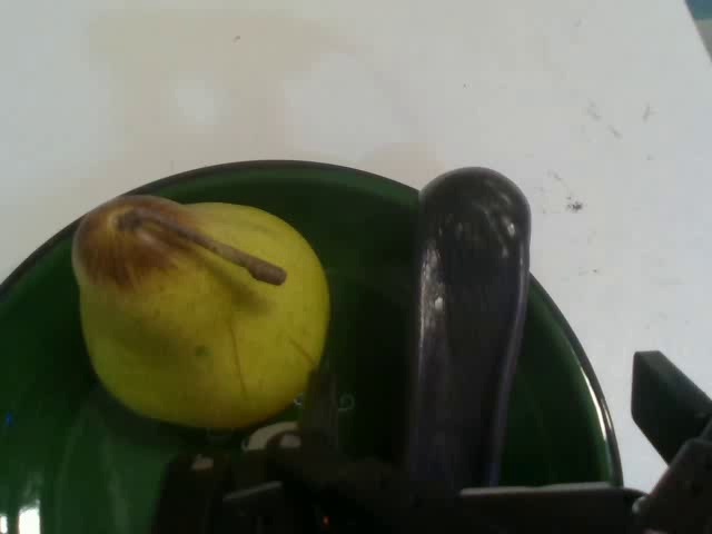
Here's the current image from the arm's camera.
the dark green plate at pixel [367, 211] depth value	25 centimetres.
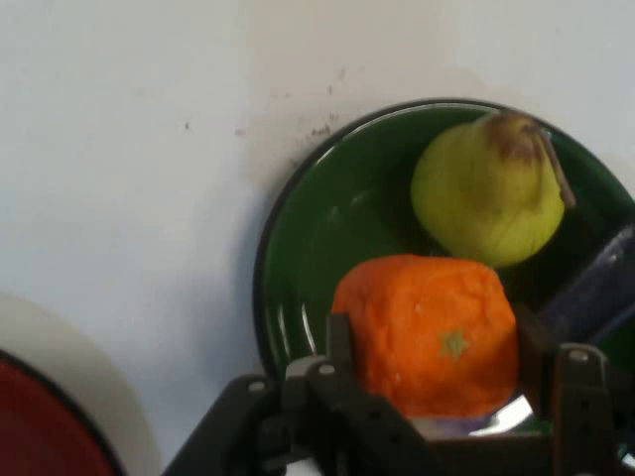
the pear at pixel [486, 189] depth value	28 centimetres.
